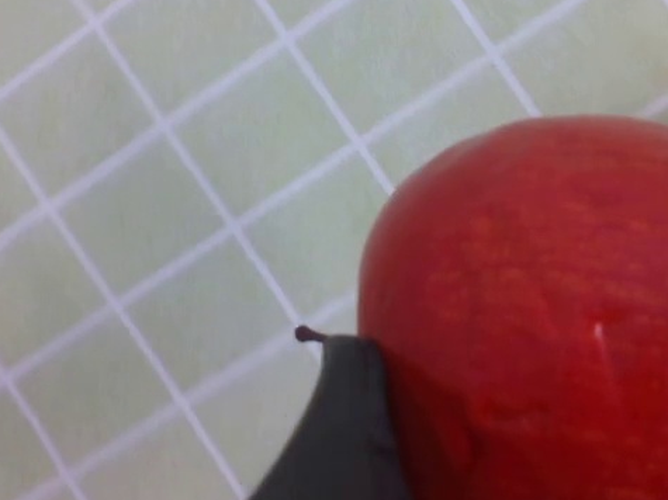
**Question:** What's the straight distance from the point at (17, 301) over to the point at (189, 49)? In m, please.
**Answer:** 0.103 meters

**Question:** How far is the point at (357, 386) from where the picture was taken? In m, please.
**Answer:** 0.081 meters

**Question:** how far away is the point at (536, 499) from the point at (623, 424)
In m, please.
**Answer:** 0.011 meters

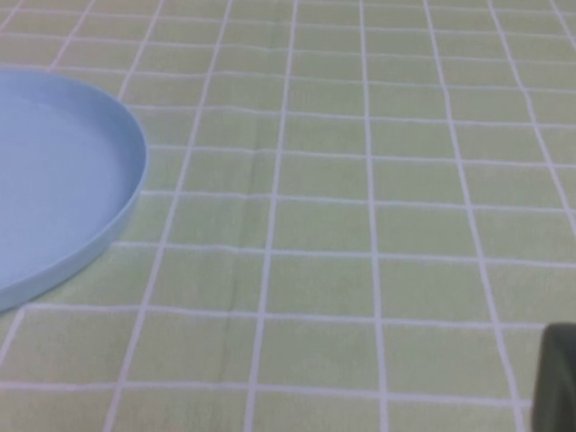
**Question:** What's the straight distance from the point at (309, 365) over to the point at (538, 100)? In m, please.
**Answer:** 0.265 meters

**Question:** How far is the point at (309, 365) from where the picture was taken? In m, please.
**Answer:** 0.291 meters

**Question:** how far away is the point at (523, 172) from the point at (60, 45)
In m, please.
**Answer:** 0.318 meters

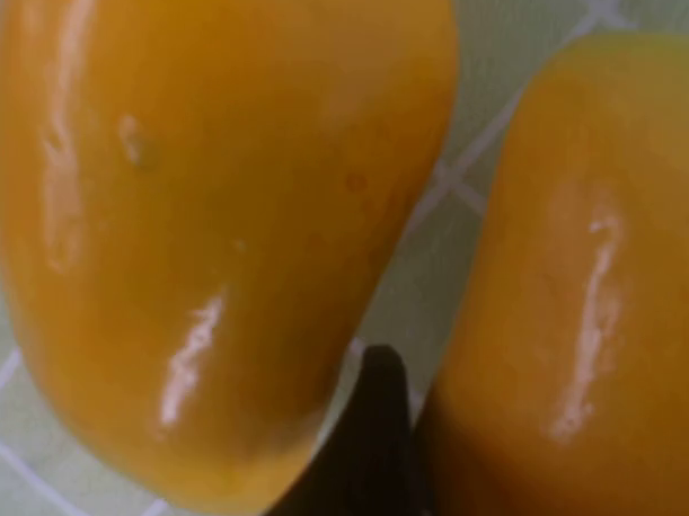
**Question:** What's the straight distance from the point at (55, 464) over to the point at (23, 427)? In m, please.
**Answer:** 0.012 meters

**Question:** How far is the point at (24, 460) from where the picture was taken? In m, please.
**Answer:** 0.171 meters

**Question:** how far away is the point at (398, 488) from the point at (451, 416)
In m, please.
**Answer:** 0.030 meters

